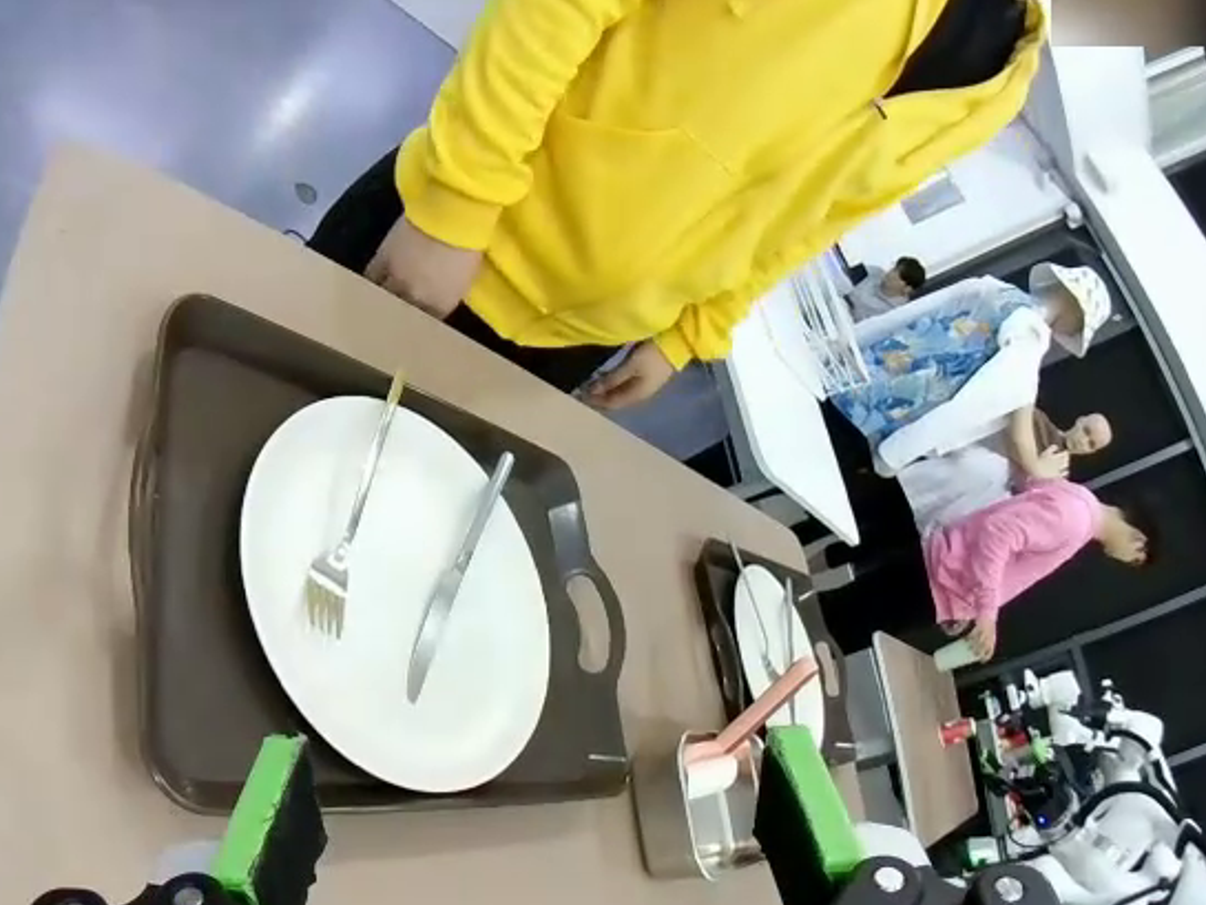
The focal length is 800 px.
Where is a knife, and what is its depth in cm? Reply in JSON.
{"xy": [437, 611], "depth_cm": 51.2}
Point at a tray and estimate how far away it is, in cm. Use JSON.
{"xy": [235, 372], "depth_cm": 46.0}
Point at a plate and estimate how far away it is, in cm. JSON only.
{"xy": [443, 744], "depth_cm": 47.1}
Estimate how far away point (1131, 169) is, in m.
3.652
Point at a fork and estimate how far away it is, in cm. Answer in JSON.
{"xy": [324, 589], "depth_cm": 44.9}
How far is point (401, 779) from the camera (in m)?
0.428
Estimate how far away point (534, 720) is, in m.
0.538
